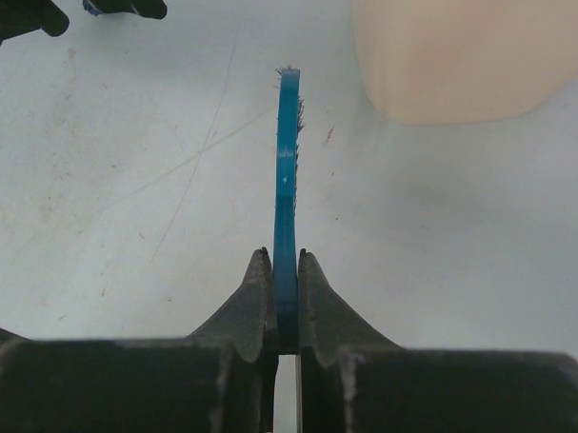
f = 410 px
pixel [164, 109] observed depth: 405 millimetres
camera depth of pixel [131, 161]: 391 millimetres
range to pixel [534, 328]: 345 millimetres
